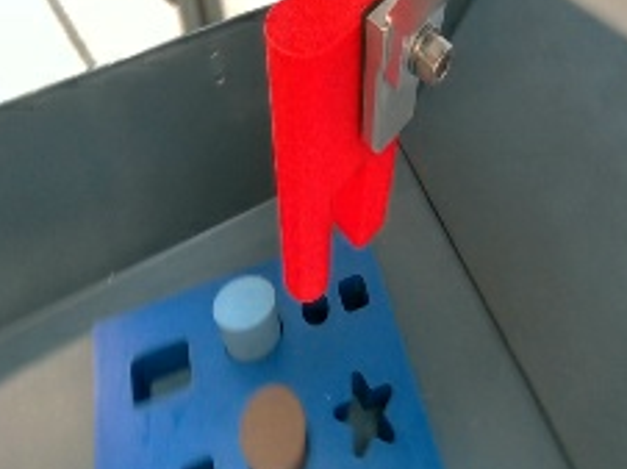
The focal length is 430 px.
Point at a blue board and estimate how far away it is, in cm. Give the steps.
Position in the image: (170, 398)
Edge pixels: (98, 387), (414, 387)
Apparent span = 414 − 98 = 316 px
Physical span ≈ 23.5 cm
Depth = focal length × physical span ÷ apparent span = 430 × 23.5 ÷ 316 = 32.0 cm
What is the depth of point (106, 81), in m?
0.332
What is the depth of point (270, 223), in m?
0.440
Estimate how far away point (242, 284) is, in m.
0.303
